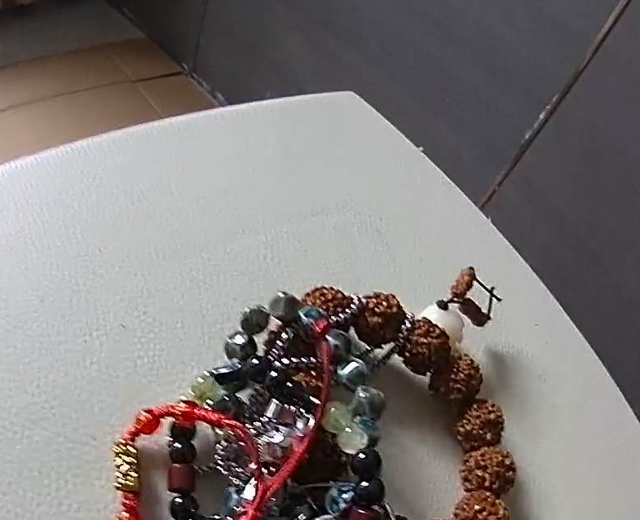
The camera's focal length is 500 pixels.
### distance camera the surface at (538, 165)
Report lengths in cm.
57

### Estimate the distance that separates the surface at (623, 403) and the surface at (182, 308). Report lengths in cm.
21

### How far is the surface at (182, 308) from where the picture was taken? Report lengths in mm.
163

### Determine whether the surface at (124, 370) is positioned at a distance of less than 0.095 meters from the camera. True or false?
false

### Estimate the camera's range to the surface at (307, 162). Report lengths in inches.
9

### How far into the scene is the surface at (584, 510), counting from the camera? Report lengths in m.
0.16

